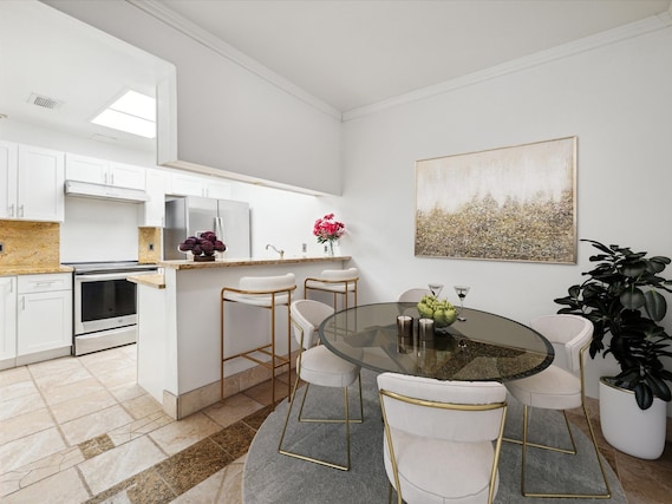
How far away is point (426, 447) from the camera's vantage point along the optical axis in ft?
3.79

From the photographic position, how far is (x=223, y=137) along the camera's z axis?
262 cm

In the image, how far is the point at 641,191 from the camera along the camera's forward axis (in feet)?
7.48

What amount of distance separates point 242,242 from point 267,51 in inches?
116

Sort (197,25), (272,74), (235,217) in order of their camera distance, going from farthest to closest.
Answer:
(235,217) → (272,74) → (197,25)

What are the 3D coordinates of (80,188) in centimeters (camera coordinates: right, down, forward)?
(-313, -78, 369)

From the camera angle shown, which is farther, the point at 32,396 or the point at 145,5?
the point at 32,396

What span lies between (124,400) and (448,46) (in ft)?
13.1

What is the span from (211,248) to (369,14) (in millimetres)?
2150

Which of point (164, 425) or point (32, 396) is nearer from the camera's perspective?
point (164, 425)

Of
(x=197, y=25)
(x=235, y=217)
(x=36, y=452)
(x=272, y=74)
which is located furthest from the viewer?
(x=235, y=217)

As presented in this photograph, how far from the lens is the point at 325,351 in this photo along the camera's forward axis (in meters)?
2.03

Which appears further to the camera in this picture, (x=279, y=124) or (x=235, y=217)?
(x=235, y=217)

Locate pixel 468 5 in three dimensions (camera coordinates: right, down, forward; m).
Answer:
(0.91, -1.71, 2.11)

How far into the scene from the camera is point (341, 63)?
281 cm

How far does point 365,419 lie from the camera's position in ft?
7.31

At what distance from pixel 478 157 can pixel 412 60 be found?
1.08 metres

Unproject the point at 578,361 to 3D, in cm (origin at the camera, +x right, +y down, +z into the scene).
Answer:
(133, 60, 168)

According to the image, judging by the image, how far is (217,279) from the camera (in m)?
2.54

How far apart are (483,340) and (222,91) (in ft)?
9.05

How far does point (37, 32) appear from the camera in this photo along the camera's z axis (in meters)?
2.13

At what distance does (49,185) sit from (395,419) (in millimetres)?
4604

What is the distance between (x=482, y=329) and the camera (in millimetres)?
1929
